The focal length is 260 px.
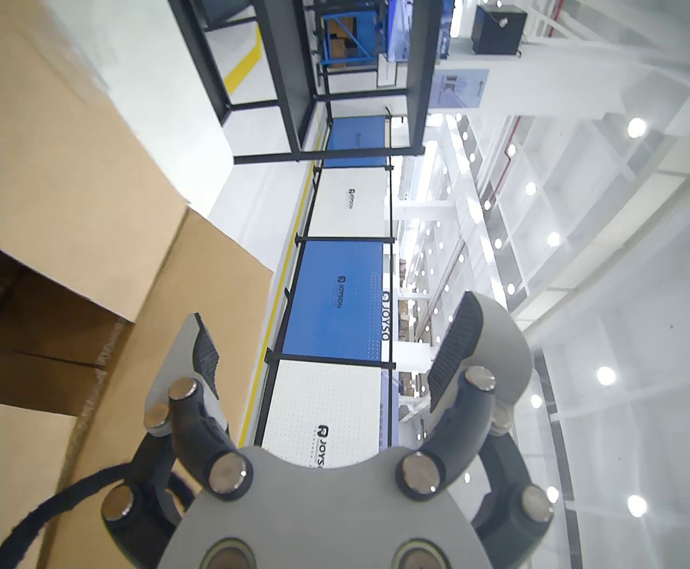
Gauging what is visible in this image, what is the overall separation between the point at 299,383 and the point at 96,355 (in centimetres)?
215.9

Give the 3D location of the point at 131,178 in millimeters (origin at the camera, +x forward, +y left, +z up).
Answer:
(185, 147, 80)

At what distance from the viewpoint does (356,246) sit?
2.884 metres

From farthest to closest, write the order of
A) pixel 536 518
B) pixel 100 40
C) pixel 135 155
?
1. pixel 100 40
2. pixel 135 155
3. pixel 536 518

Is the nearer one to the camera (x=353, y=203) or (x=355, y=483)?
(x=355, y=483)

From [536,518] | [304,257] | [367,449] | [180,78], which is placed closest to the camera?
[536,518]

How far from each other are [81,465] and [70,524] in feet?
0.131

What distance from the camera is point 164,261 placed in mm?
223

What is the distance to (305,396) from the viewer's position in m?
2.139

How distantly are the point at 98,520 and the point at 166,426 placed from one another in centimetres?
16.8

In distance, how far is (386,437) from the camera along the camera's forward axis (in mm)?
1945

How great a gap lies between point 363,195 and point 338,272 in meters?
1.181

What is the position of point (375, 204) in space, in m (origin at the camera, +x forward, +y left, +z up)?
(3.154, -0.518, 0.996)

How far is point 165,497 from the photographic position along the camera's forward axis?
2.91 inches

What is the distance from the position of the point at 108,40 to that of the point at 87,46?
3.7 centimetres

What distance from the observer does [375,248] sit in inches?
111.75

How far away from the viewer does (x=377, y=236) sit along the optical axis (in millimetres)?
2922

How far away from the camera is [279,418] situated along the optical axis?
208.0 centimetres

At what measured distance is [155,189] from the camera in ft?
0.677

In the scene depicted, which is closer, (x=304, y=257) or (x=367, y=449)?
(x=367, y=449)

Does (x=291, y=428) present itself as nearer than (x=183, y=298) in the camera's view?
No

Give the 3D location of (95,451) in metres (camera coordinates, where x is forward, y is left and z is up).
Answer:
(0.161, 0.153, -0.106)

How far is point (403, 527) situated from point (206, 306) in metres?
0.227
